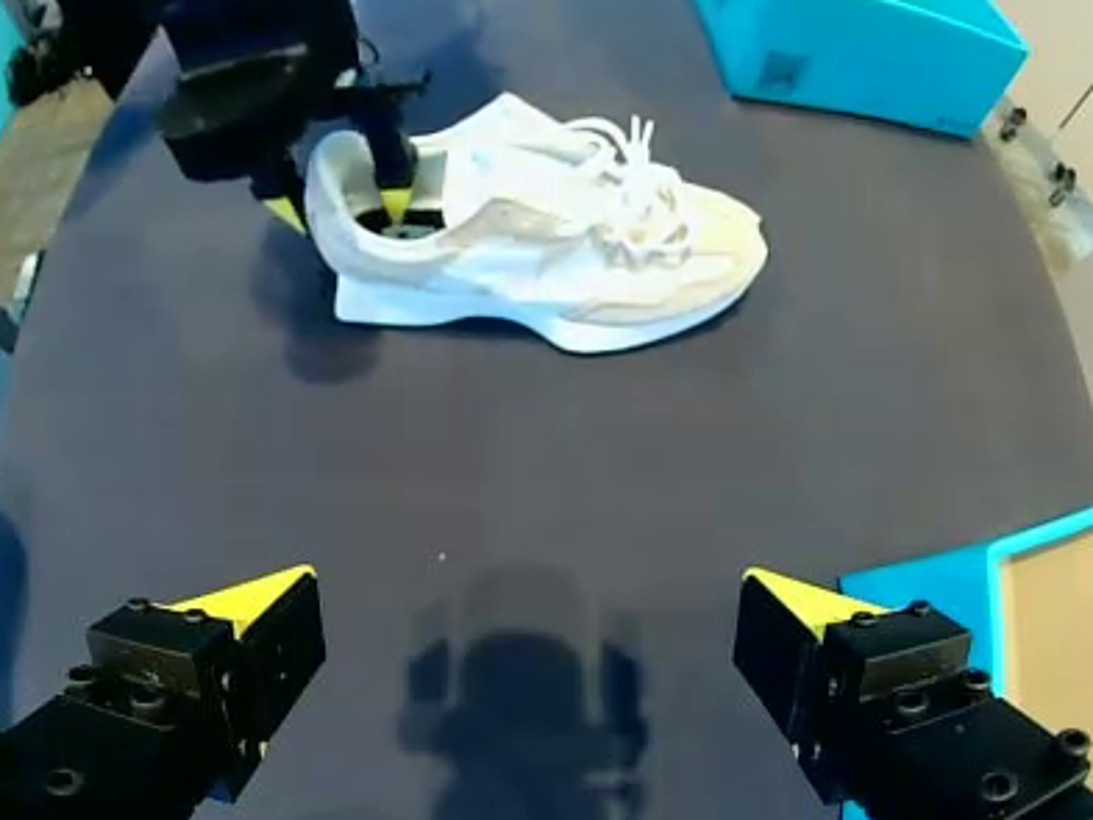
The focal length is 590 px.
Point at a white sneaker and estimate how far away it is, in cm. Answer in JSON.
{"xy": [549, 226], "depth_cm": 29.4}
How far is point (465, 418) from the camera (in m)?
0.355
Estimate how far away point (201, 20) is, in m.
0.186
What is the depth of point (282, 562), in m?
0.317
